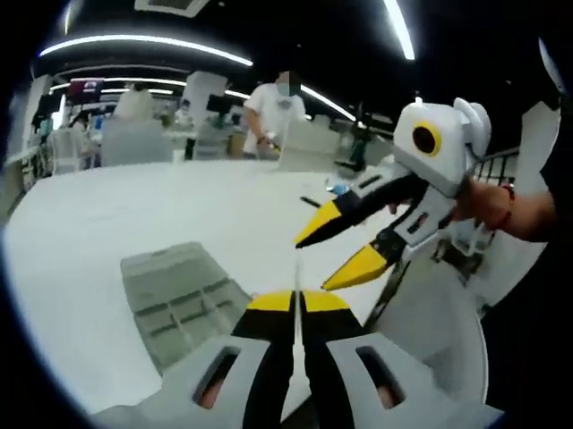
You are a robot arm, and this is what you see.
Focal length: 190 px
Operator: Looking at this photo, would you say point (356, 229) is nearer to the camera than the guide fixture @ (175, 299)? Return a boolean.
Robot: false
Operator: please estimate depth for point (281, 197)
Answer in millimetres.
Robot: Roughly 785 mm from the viewpoint.
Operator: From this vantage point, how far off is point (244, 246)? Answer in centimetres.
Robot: The camera is 42.1 cm from point (244, 246).
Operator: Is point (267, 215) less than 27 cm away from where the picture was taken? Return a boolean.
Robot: false
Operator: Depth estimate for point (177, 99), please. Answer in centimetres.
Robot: Looks like 359.0 cm.
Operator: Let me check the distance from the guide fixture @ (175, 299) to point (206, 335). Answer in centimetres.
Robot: 6.5 cm
